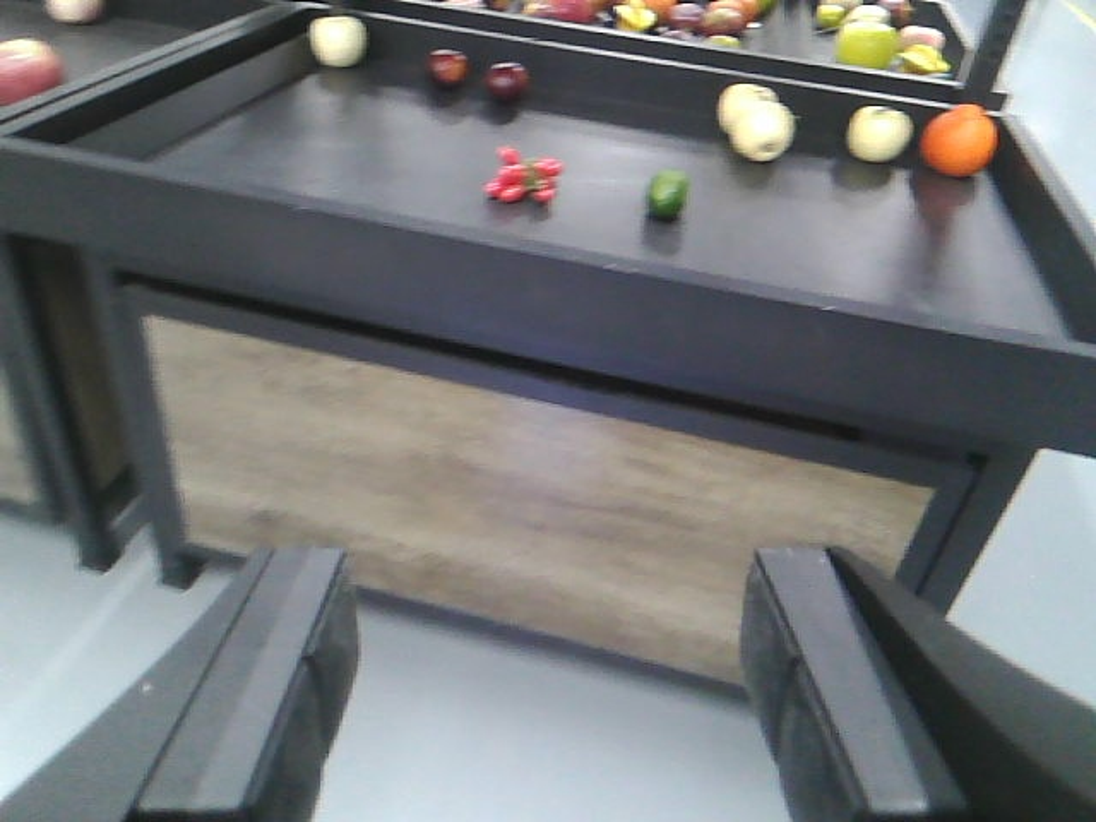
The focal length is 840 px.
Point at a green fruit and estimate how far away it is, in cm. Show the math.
Pixel: (667, 196)
Endpoints: (662, 221), (672, 170)
Size in the image = √((672 − 662)² + (221 − 170)²) = 52 px
Physical size ≈ 6.1 cm
Distance from the camera = focal length × physical size ÷ size in the image = 840 × 6.1 ÷ 52 = 98.5 cm
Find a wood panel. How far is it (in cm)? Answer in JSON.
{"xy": [512, 480], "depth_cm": 104.0}
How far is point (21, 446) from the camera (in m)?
1.22
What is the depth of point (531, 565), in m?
1.11
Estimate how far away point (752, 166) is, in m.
1.19
